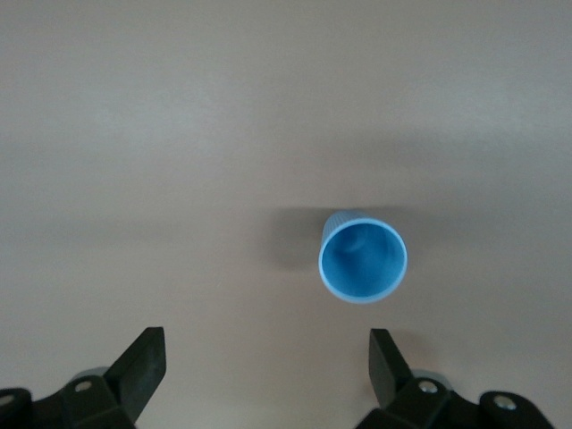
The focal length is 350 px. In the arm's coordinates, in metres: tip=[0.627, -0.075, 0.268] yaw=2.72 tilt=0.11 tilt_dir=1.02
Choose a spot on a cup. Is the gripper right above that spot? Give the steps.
Cup: at (362, 261)
Where the gripper would land: (283, 226)
Offset right in the picture ≈ 0.091 m
Offset up in the picture ≈ -0.036 m
Picture right, in the arm's axes = (cos(yaw), sin(yaw)) = (cos(2.72), sin(2.72)) = (-0.912, 0.409)
Picture up, in the arm's axes = (-sin(yaw), cos(yaw)) = (-0.409, -0.912)
Move = offset right · picture right + offset up · picture up = 0.091 · (-0.912, 0.409) + (-0.036) · (-0.409, -0.912) = (-0.068, 0.070) m
Target = tip + move = (0.627, -0.075) + (-0.068, 0.070) = (0.559, -0.005) m
Length of the move = √((-0.068)² + 0.070²) = 0.098 m
Lined up (within 0.02 m)? 0.098 ≥ 0.02, so no
